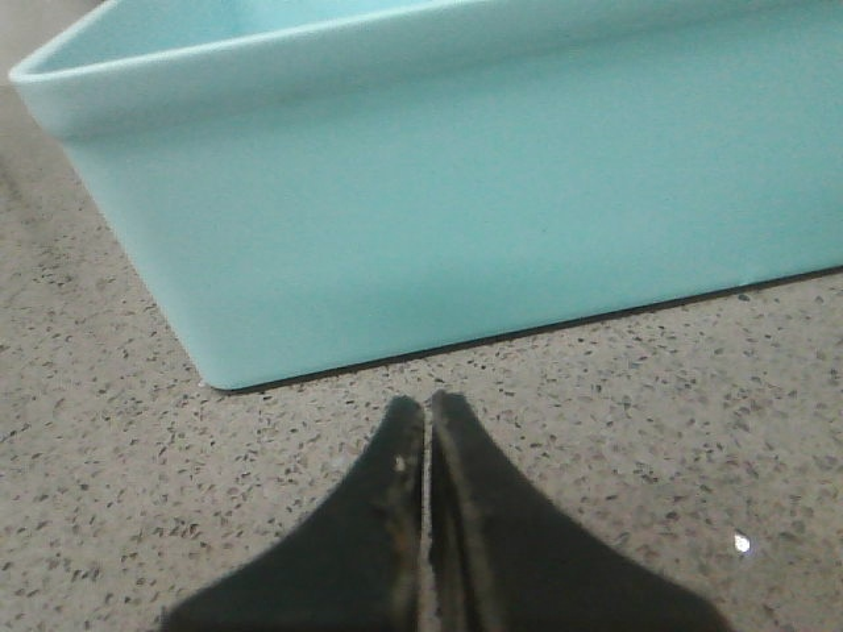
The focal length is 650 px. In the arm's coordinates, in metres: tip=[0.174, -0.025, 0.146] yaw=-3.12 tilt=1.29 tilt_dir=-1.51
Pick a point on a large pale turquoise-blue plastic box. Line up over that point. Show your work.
Large pale turquoise-blue plastic box: pixel (335, 183)
Where the gripper would land: (435, 594)
Offset right in the picture ≈ -0.019 m
Offset up in the picture ≈ 0.067 m
Picture right, in the arm's axes = (cos(yaw), sin(yaw)) = (cos(-3.12), sin(-3.12)) = (-1.000, -0.022)
Picture up, in the arm's axes = (-sin(yaw), cos(yaw)) = (0.022, -1.000)
Move = offset right × picture right + offset up × picture up = -0.019 × (-1.000, -0.022) + 0.067 × (0.022, -1.000) = (0.020, -0.067) m
New position = tip + move = (0.174, -0.025) + (0.020, -0.067) = (0.194, -0.092) m
Distance to move = √(0.020² + (-0.067)²) = 0.070 m
Lined up before the move (within 0.02 m)? 0.070 ≥ 0.02, so no
